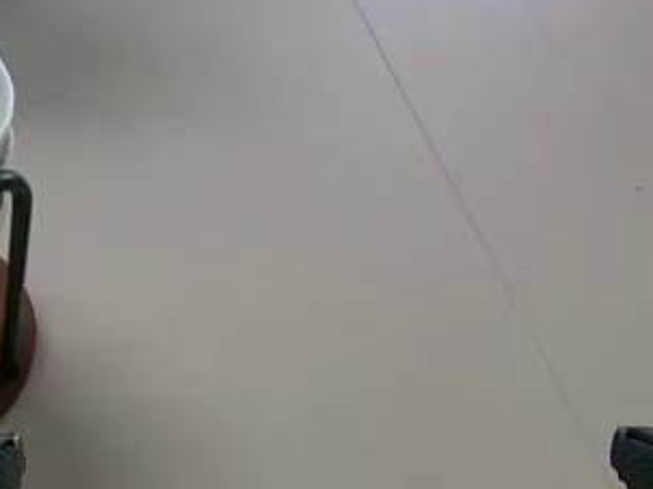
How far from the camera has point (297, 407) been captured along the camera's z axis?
0.37 meters

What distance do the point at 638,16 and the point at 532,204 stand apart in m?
0.28

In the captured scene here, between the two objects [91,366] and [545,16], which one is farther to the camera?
[545,16]

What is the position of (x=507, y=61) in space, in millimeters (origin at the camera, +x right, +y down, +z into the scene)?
(118, -119, 601)

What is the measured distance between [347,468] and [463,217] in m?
0.18

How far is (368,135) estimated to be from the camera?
500 mm

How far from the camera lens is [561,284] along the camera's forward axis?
484 mm

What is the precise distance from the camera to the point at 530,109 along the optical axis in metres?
0.58

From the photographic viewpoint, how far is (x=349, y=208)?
458mm

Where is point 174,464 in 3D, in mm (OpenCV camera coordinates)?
(-61, 87, 328)

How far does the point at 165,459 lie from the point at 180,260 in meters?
0.10

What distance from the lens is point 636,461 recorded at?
103 millimetres

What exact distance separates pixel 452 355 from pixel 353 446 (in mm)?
81

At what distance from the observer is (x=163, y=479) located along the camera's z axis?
32.3 cm

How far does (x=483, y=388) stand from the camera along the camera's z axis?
41.7 centimetres

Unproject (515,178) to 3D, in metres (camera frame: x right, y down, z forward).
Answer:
(0.110, -0.037, 0.526)

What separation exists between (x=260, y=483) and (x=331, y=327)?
0.09m

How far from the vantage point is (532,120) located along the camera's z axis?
1.869 feet

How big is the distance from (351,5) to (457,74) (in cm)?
8.1
